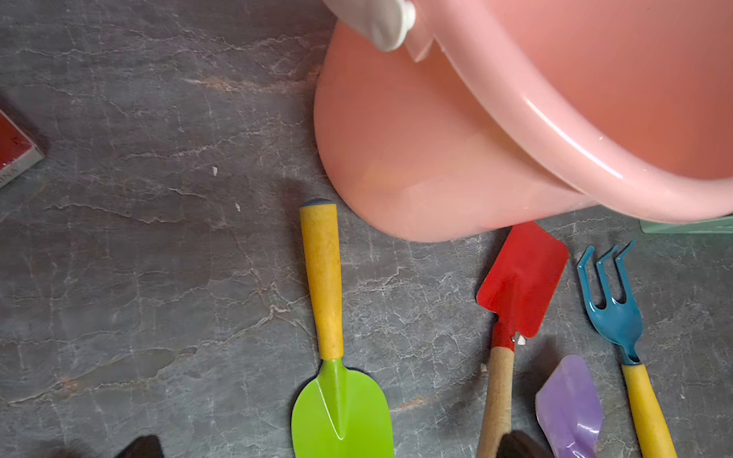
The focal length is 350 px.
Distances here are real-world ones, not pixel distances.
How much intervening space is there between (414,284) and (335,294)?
0.275 ft

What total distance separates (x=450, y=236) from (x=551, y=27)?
13.7 cm

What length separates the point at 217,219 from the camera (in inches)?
9.26

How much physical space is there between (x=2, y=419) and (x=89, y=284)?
7.7cm

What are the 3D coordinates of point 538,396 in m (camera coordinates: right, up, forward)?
(0.138, -0.128, 0.292)

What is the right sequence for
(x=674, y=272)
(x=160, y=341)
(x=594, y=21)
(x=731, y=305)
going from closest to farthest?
(x=160, y=341), (x=594, y=21), (x=674, y=272), (x=731, y=305)

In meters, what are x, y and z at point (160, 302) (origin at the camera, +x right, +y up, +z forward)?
(-0.132, -0.044, 0.208)

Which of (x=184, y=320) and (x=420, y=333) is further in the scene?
(x=420, y=333)

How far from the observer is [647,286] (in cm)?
41.4

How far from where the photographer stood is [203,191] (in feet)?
0.77

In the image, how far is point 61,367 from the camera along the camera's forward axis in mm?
179

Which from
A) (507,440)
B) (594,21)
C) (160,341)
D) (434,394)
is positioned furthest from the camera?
(434,394)

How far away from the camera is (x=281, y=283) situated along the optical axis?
244 mm

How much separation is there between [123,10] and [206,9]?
58mm

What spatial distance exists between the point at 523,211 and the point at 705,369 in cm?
41.5

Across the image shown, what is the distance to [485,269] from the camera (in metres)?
0.33

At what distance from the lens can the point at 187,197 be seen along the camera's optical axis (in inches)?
9.07

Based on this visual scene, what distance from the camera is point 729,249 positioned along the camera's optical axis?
49.5 centimetres

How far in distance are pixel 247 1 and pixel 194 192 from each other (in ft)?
0.52

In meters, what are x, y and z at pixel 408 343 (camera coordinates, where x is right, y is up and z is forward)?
(0.031, -0.085, 0.276)

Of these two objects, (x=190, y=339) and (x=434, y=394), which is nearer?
(x=190, y=339)

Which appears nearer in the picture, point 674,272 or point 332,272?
point 332,272

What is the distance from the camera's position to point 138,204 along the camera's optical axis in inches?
8.51
